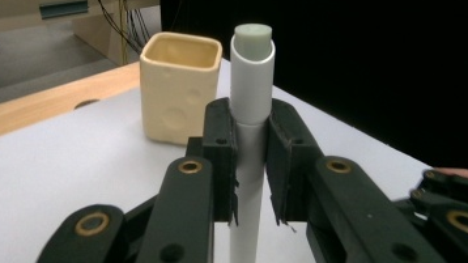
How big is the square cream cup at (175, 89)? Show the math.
Actual size ≈ 13.0 cm
Opposite edges: (169, 143), (183, 34)
Apparent size = √((183 − 169)² + (143 − 34)²) = 110 px
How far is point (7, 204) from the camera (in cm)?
25.6
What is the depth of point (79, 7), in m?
1.317
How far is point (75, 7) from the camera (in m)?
1.305
